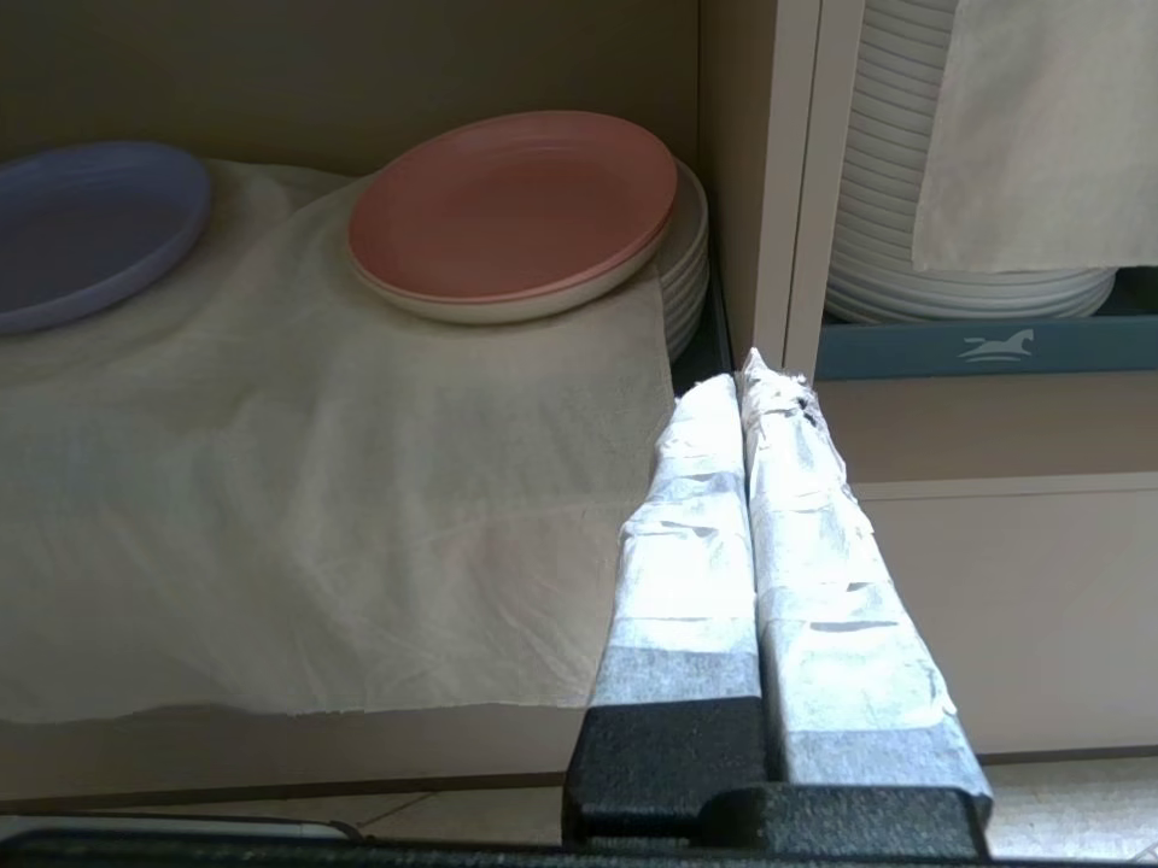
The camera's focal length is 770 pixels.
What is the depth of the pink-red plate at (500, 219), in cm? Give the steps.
True size ≈ 17.9 cm
Edges: (349, 243), (674, 192)
Size in the image = √((674 - 349)² + (243 - 192)²) = 329 px
Depth = focal length · true size / size in the image = 770 · 17.9 / 329 = 41.9 cm
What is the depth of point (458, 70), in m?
0.56
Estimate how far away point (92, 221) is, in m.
0.49
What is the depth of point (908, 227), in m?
0.41
